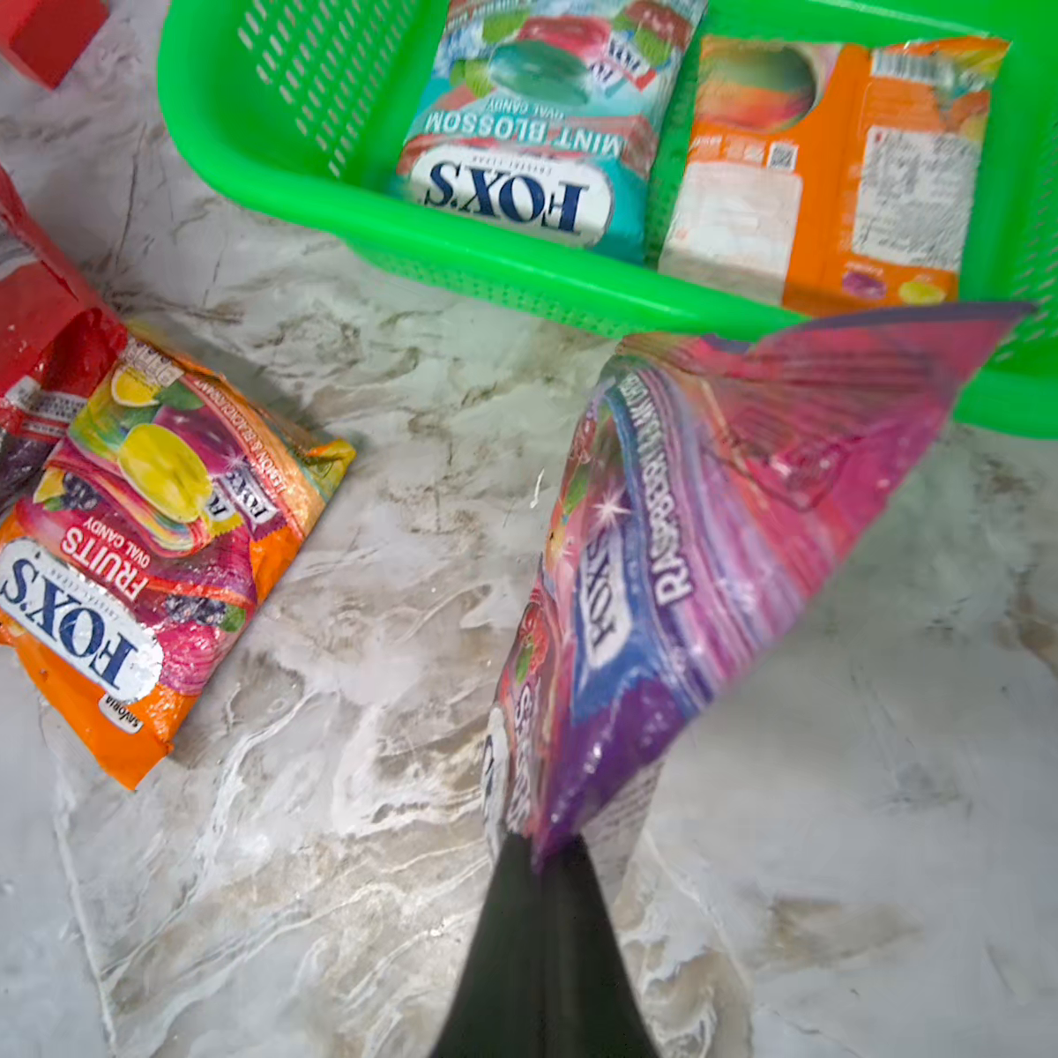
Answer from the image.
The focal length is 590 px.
Vertical direction in the photo, the teal candy bag at pixel (532,145) to the orange candy bag at pixel (131,567): down.
In this photo, the way the teal candy bag at pixel (532,145) must go, left or right, to reach the orange candy bag at pixel (131,567) is left.
